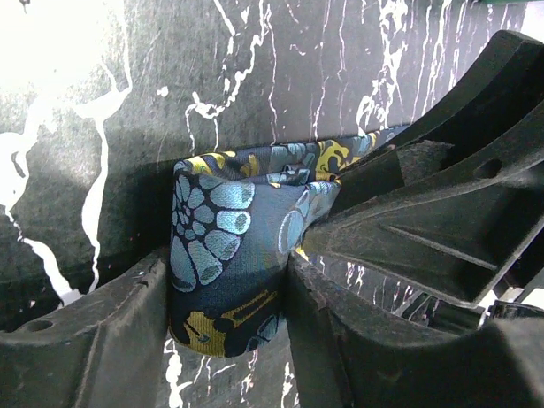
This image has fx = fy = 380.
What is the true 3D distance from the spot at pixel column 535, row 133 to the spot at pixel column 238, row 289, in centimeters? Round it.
11 cm
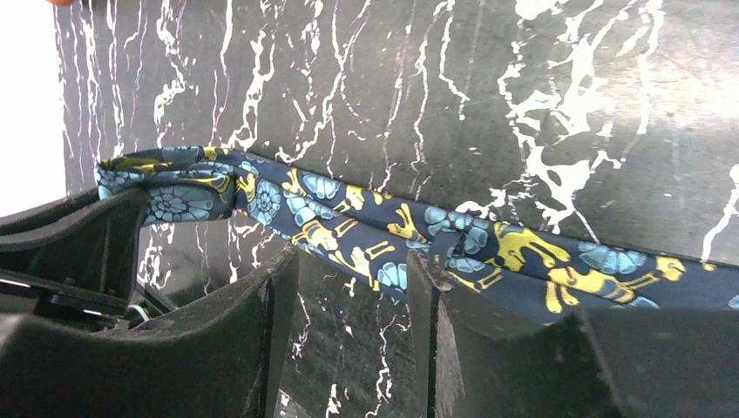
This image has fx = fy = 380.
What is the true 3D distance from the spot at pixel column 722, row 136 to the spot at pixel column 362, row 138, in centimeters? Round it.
17 cm
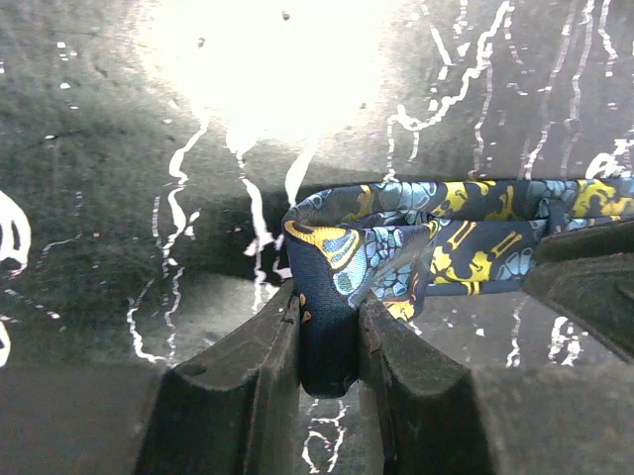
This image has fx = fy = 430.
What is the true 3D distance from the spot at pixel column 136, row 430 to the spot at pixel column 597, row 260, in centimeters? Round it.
18 cm
